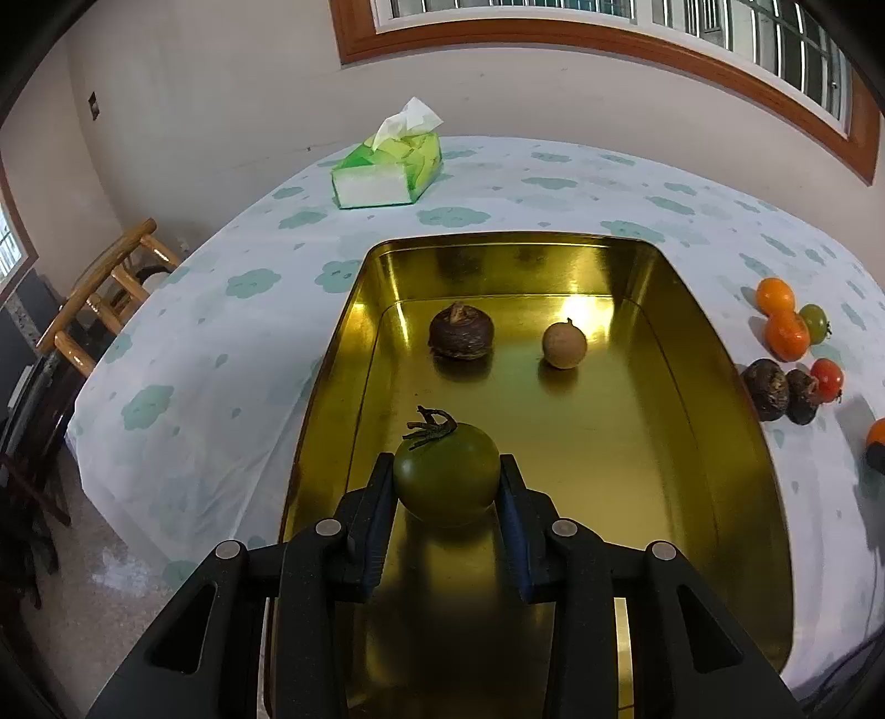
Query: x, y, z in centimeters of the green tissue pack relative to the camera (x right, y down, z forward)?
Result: (-4.8, -21.6, 29.8)
